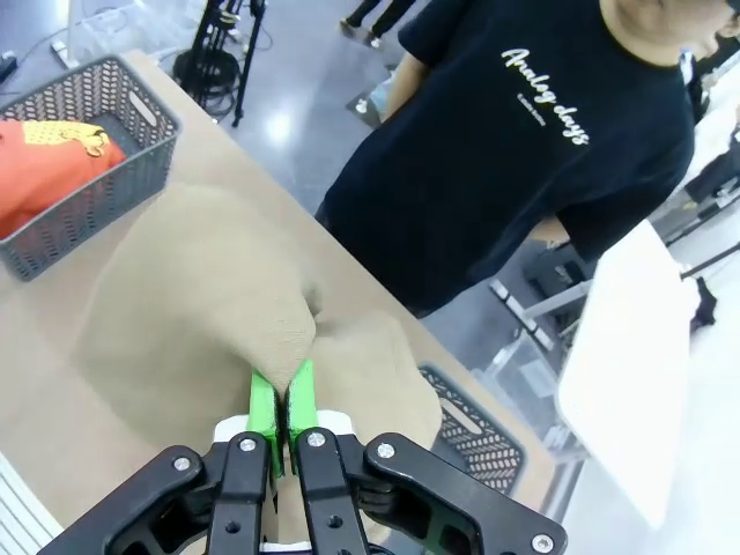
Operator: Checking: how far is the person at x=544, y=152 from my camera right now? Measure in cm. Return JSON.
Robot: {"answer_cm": 47.9}
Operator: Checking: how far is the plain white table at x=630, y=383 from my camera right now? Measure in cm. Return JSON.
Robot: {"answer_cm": 93.9}
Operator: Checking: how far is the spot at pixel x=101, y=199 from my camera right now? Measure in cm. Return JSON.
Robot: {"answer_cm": 45.1}
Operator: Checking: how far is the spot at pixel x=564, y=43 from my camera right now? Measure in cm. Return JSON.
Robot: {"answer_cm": 39.6}
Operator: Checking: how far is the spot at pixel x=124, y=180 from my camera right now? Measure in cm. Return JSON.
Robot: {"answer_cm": 46.1}
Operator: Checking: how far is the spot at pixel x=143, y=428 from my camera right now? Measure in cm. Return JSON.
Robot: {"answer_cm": 16.0}
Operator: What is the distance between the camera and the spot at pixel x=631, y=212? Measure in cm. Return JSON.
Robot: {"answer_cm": 49.7}
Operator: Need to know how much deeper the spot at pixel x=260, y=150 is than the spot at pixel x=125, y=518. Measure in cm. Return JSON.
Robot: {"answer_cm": 170.7}
